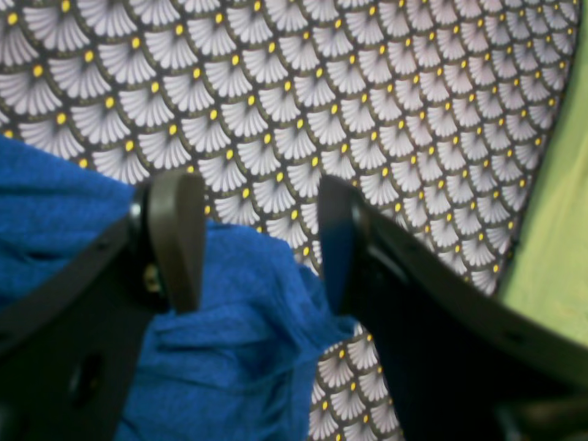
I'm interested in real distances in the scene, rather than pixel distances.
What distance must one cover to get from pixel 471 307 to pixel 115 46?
8.51 inches

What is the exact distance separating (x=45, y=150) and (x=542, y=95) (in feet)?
1.329

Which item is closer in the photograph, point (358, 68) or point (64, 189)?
point (64, 189)

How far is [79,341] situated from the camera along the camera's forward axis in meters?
0.062

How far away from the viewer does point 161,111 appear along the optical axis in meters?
0.197

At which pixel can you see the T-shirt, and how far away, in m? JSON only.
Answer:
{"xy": [234, 343], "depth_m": 0.208}

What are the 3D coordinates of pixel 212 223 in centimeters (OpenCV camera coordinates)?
(-5.2, 0.2, 20.8)

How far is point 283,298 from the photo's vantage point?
8.34 inches

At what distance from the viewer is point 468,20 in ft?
0.961

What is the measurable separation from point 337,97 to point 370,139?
0.131 ft

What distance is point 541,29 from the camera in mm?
330

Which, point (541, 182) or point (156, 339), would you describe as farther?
point (541, 182)

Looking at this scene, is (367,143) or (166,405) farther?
(367,143)

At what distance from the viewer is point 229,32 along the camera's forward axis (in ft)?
0.696

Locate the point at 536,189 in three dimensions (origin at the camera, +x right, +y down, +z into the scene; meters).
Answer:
(0.218, -0.028, 0.326)

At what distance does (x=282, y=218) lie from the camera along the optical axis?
231 mm

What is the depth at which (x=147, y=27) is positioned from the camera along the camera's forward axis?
19.2 centimetres

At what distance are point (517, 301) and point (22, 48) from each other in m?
0.409
